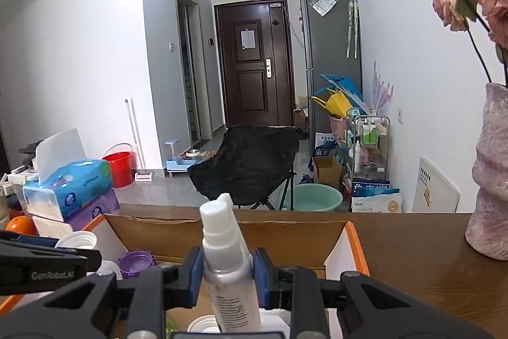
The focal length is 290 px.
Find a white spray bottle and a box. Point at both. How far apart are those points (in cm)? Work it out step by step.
White spray bottle: pixel (228, 262), depth ≈ 12.6 cm
Box: pixel (327, 169), depth ≈ 202.9 cm
Difference in the image plane ≈ 74.1 cm
Depth difference = 202.9 - 12.6 = 190.3 cm
Straight-line distance = sqrt(difference in the image plane^2 + depth difference^2) = sqrt(74.1^2 + 190.3^2) = 204.2 cm
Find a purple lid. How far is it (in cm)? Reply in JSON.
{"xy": [133, 262], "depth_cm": 35.2}
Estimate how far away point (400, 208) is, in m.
1.39
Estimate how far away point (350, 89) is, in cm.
220.7
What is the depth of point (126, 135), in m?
2.83
